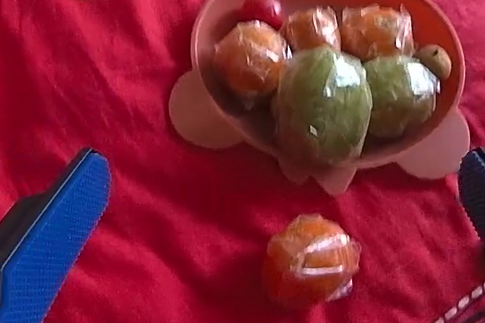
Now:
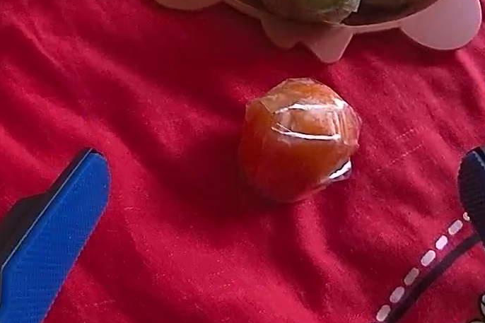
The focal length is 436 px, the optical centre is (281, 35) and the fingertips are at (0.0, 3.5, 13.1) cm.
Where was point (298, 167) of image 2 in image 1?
[310, 291]
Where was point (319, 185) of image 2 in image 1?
[326, 300]
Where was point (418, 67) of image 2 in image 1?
[412, 192]
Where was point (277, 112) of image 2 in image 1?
[294, 256]
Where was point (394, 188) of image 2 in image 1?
[388, 296]
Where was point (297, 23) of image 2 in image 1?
[309, 165]
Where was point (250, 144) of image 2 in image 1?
[272, 272]
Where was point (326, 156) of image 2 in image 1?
[332, 280]
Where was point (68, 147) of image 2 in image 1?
[119, 268]
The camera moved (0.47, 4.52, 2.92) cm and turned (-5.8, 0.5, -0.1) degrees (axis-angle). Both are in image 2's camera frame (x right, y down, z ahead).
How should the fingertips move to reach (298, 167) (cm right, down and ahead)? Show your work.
Match in image 1: (310, 291)
Lens distortion: too large to triangulate
Depth ≈ 13.4 cm
Right of the camera ≈ 0.6 cm
Down from the camera ≈ 4.2 cm
Offset = (right, down, depth) − fingertips = (0.6, 4.2, 13.4) − (0.0, 3.5, 13.1) = (0.6, 0.7, 0.3) cm
Is that point where the fingertips would close? yes
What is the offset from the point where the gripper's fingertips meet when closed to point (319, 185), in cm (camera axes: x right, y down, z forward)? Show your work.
Match in image 1: (326, 300)
Lens distortion: too large to triangulate
Depth ≈ 14.1 cm
Right of the camera ≈ 1.3 cm
Down from the camera ≈ 5.1 cm
Offset = (right, down, depth) − fingertips = (1.3, 5.1, 14.1) − (0.0, 3.5, 13.1) = (1.3, 1.6, 1.0) cm
Is that point where the fingertips would close? no
